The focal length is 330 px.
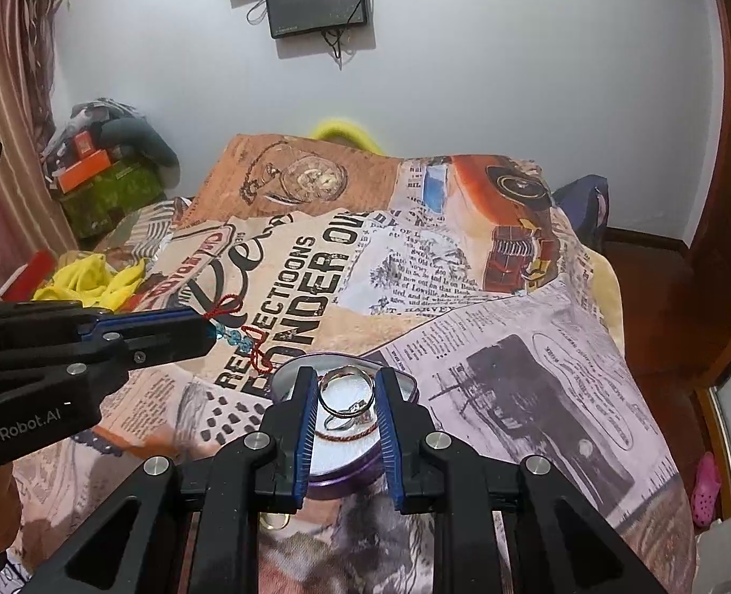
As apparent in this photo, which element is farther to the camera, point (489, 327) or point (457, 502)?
point (489, 327)

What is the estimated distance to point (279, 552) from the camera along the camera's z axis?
146mm

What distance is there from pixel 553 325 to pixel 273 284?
0.953ft

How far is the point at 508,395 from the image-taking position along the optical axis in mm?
223

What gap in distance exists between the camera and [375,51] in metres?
1.061

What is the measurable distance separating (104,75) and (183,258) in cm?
174.3

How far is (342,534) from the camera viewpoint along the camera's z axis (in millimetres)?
156

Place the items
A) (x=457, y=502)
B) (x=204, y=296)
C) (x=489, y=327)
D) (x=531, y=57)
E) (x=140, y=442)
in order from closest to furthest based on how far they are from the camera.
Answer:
(x=457, y=502)
(x=140, y=442)
(x=489, y=327)
(x=204, y=296)
(x=531, y=57)

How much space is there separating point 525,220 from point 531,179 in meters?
0.153

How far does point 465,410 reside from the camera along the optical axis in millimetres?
221

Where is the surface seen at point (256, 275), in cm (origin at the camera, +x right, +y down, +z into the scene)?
(-12.3, -2.4, 36.0)

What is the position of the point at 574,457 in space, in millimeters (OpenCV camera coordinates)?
(142, 106, 169)

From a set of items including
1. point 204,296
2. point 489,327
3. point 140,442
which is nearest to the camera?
point 140,442

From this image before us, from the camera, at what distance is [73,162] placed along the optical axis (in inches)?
38.04

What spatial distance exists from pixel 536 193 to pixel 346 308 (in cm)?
52.4

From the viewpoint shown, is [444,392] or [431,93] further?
[431,93]

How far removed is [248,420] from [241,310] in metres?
0.132

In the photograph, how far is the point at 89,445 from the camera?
163 mm

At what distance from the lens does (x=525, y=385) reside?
0.741 feet

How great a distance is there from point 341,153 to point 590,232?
1.049 metres

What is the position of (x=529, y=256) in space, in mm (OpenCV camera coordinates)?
(217, -53, 395)

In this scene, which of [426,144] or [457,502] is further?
[426,144]

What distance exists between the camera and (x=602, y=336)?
11.54 inches
